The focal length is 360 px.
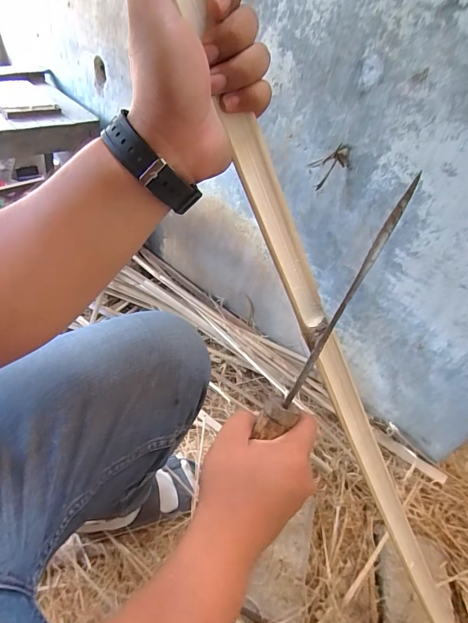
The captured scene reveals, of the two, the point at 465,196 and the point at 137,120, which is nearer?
the point at 137,120

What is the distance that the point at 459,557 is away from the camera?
27.35 inches

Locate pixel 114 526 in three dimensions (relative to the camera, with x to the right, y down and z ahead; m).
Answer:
(-0.209, 0.364, 0.615)

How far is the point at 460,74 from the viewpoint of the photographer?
1.653 feet

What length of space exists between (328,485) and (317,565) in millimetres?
142

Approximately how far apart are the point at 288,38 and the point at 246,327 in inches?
25.19

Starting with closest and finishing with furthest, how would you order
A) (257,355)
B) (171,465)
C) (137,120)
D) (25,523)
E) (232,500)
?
(137,120) < (232,500) < (25,523) < (171,465) < (257,355)

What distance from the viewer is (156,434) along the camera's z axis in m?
0.393

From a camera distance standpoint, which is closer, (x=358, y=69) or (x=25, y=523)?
(x=25, y=523)

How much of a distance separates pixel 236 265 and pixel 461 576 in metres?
0.727

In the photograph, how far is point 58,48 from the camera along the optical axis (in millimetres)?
1063

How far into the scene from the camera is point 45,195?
23.5 cm

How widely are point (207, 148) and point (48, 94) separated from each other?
1.180 metres

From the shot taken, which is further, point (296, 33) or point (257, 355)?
point (257, 355)

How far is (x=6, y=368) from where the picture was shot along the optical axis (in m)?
0.369

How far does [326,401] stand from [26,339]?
2.430ft

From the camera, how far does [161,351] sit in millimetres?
395

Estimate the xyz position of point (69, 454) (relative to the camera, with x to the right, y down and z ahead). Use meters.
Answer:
(-0.167, 0.142, 0.352)

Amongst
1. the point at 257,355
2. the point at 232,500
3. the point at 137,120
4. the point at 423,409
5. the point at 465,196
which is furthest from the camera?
the point at 257,355

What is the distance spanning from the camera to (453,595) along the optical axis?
0.685m

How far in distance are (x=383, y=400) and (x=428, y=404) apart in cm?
9.1

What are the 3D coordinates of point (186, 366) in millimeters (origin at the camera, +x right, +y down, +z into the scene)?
(-57, 61, 405)

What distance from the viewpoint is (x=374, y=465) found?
16.81 inches
